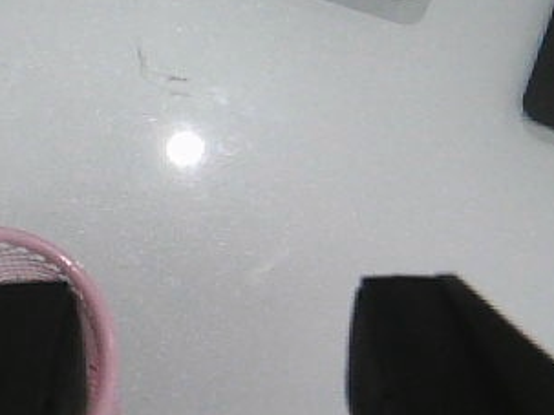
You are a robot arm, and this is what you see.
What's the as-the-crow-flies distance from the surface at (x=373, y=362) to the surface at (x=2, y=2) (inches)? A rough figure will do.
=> about 15 in
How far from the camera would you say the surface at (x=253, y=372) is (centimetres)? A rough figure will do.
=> about 36 cm
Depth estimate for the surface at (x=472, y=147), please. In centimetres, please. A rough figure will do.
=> about 42 cm
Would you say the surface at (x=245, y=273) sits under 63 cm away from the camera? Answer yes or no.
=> yes
